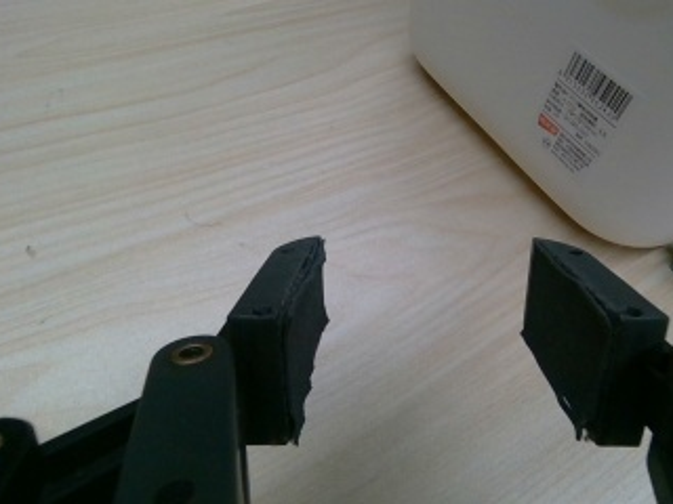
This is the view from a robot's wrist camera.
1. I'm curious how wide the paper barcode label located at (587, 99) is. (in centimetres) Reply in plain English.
I'd say 2.6 cm.
